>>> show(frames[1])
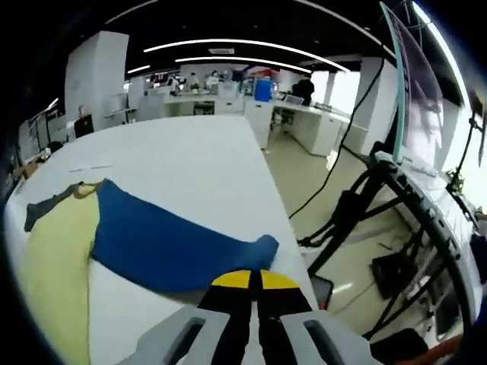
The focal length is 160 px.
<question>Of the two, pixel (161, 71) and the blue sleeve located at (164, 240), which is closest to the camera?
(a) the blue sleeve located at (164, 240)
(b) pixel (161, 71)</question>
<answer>a</answer>
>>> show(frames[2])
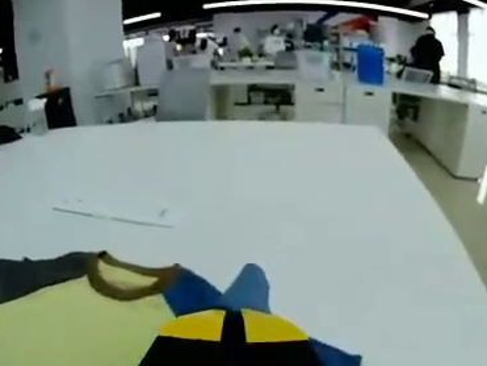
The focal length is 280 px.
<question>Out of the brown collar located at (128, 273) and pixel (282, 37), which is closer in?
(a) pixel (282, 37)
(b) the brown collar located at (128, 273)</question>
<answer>b</answer>
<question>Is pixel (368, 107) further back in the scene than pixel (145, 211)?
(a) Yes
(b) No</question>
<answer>a</answer>
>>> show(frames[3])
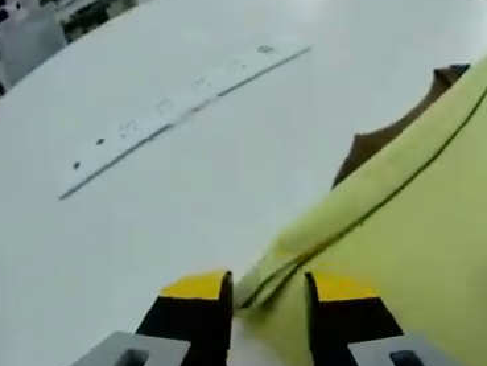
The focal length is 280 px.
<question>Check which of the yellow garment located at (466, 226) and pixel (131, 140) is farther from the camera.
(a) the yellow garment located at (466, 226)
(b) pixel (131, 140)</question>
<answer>b</answer>
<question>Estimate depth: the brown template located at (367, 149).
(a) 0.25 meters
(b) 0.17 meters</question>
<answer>b</answer>
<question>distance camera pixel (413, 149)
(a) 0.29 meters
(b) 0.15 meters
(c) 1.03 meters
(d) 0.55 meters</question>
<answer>b</answer>
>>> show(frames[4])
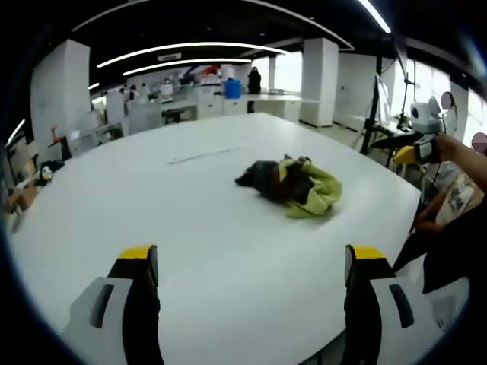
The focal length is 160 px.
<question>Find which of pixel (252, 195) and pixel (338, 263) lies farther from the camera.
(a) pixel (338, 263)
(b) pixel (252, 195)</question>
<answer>b</answer>
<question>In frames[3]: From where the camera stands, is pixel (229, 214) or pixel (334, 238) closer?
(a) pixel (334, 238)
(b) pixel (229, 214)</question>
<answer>a</answer>
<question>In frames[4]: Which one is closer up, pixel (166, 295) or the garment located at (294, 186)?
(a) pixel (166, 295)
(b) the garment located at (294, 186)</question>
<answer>a</answer>
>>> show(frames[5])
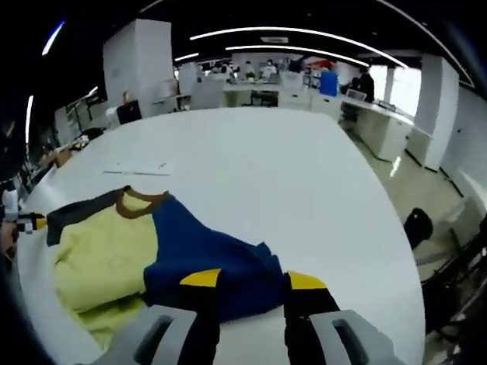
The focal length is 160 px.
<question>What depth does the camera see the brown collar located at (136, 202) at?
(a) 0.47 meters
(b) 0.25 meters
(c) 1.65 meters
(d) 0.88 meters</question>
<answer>b</answer>
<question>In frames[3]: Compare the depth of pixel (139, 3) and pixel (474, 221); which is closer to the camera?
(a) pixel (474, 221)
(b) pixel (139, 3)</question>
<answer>a</answer>
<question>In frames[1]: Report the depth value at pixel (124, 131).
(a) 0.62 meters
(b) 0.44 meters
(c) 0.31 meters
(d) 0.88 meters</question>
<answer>a</answer>
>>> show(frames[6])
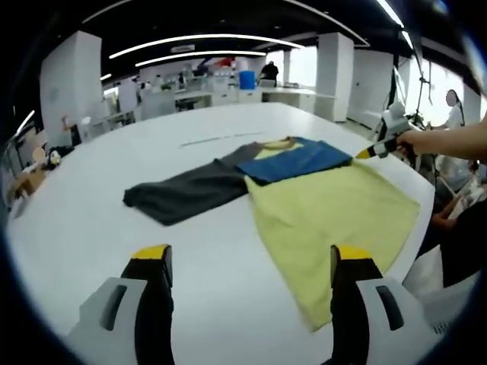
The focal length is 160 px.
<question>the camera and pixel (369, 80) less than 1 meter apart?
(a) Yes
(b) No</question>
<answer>b</answer>
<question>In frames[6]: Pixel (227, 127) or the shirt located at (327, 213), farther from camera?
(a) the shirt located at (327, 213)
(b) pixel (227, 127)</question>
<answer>b</answer>
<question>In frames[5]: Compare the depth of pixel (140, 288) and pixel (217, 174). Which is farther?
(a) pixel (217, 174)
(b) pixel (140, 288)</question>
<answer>a</answer>
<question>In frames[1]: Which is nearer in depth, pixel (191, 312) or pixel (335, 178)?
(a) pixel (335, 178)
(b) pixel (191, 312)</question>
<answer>b</answer>
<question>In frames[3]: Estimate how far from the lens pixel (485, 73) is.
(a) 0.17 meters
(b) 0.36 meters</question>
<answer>a</answer>
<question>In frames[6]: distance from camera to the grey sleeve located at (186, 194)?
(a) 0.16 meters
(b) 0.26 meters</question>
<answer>b</answer>
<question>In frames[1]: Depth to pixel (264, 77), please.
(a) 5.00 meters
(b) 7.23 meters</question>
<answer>a</answer>
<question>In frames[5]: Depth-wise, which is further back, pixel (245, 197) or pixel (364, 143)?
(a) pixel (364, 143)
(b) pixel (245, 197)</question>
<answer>a</answer>
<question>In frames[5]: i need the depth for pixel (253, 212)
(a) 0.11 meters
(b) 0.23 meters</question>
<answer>b</answer>
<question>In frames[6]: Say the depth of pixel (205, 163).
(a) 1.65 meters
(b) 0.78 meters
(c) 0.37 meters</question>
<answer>c</answer>
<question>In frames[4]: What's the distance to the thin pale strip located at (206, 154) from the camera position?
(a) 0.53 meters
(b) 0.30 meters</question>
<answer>a</answer>
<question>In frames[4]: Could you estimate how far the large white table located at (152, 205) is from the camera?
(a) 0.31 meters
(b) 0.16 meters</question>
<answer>a</answer>
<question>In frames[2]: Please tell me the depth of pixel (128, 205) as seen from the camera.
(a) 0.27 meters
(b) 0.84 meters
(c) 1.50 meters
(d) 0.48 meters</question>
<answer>d</answer>
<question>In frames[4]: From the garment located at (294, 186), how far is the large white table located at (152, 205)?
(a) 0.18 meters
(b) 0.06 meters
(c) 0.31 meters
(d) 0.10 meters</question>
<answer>c</answer>
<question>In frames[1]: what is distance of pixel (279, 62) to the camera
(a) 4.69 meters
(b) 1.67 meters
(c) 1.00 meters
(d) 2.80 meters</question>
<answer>a</answer>
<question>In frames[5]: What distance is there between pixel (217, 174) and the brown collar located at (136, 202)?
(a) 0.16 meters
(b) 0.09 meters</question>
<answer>a</answer>
